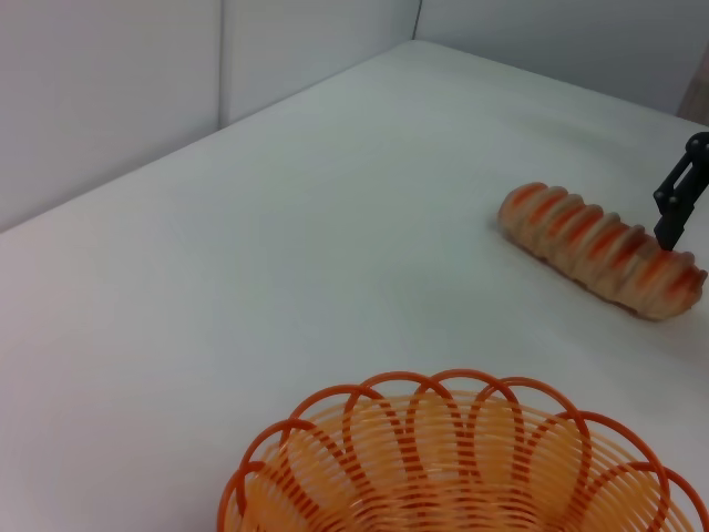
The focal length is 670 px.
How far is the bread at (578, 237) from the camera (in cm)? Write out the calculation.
Actual size ≈ 13.6 cm
Opposite edges: (507, 198), (694, 302)
Size in the image = √((694 − 507)² + (302 − 198)²) = 214 px
Distance from the camera = focal length × actual size ÷ size in the image = 670 × 13.6 ÷ 214 = 42.6 cm
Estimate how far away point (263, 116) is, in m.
0.592
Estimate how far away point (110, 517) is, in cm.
26.4
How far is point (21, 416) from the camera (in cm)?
29.6
